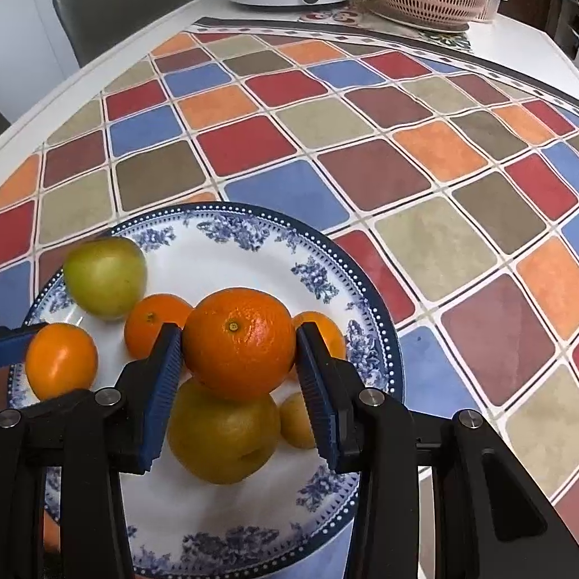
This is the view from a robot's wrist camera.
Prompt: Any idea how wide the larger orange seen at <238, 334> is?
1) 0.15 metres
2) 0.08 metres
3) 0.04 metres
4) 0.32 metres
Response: 3)

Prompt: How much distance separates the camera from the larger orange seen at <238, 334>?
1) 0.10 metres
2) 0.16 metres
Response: 1)

